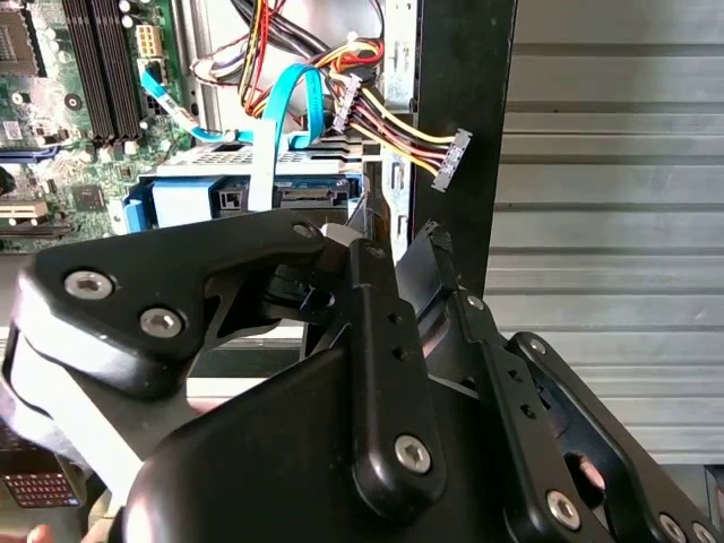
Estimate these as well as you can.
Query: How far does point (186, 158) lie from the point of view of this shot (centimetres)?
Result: 23.7 cm.
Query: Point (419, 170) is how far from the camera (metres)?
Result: 0.194 m.
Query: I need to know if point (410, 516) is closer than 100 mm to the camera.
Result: Yep.
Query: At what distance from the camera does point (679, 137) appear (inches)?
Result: 14.2 in.
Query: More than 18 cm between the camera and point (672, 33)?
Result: Yep.
